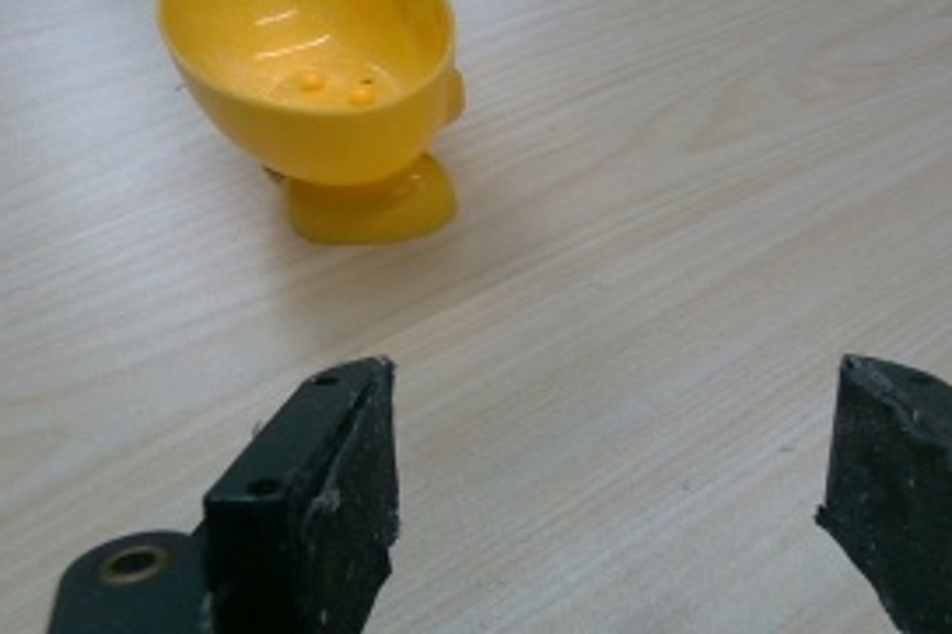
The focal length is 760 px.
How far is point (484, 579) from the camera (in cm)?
15.4
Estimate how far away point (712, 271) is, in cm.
21.8
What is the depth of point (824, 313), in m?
0.206
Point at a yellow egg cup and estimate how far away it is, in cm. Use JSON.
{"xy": [309, 19], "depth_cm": 23.9}
